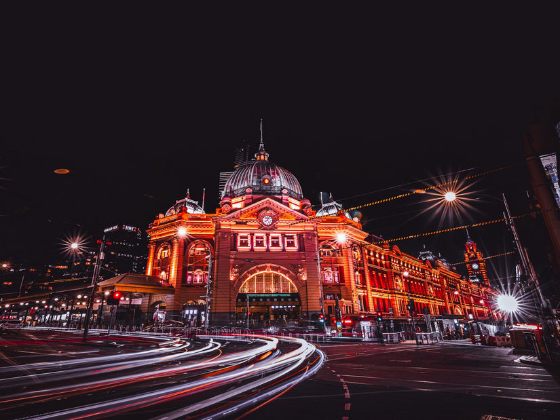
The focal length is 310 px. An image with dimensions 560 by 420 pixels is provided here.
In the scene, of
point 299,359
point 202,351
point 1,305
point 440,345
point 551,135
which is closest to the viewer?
point 299,359

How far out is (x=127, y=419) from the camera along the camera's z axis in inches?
200

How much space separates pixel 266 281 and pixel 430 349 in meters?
31.4

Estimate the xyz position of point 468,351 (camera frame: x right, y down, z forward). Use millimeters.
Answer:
(12842, 9765, 22079)

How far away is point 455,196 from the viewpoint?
64.5 feet

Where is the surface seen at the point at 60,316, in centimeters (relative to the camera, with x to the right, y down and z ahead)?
(-5664, 2754, 7466)

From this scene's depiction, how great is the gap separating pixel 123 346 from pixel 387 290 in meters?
59.0

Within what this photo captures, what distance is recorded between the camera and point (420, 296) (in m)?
78.2

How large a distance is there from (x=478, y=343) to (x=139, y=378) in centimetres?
3211

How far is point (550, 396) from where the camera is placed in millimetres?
7954

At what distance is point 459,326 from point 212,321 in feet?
168

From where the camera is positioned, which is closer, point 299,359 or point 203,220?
point 299,359

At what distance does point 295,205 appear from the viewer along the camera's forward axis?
6424cm

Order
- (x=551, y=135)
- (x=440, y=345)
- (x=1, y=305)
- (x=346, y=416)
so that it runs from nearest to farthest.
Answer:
1. (x=346, y=416)
2. (x=440, y=345)
3. (x=551, y=135)
4. (x=1, y=305)

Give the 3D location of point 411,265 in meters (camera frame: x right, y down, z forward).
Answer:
(33.76, 14.56, 82.09)

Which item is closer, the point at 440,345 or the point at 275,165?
the point at 440,345

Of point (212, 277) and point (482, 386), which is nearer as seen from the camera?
point (482, 386)

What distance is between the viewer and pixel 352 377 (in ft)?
35.6

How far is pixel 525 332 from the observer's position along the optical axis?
23.0 m

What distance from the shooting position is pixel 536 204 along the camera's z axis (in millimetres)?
48211

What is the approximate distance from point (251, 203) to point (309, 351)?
44.0 meters

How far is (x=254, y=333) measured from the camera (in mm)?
37282

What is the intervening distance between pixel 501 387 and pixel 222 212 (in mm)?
50487
